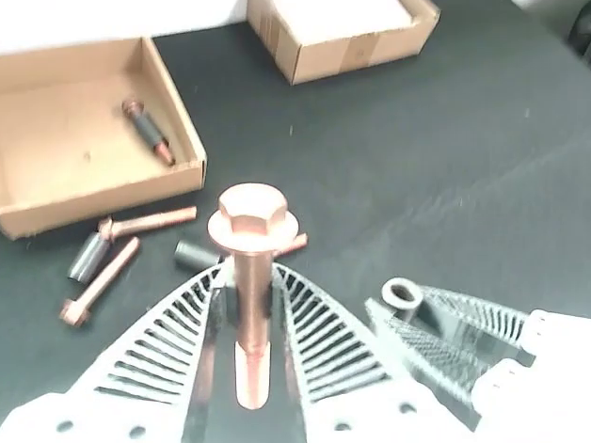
(1) Which is nearest the camera out of the copper bolt at (x=251, y=216) and the spot at (x=481, y=42)?
Solution: copper bolt at (x=251, y=216)
(2) how far away is the spot at (x=205, y=22) from the camera in this shot
Give it in mm. Number only.
Solution: 454
(3) What's the z-distance of the spot at (x=349, y=84) from the camera (mm)? Number only.
Solution: 495
(4) What's the distance from my viewpoint to the spot at (x=539, y=225) (mm)? Number only.
Solution: 439
(5) Give me the range from the camera to the spot at (x=579, y=131). Give it in mm. Number only.
Solution: 532
(6) How far is it from the spot at (x=390, y=122) over to the copper bolt at (x=251, y=216) (mm)? Number only.
Solution: 404
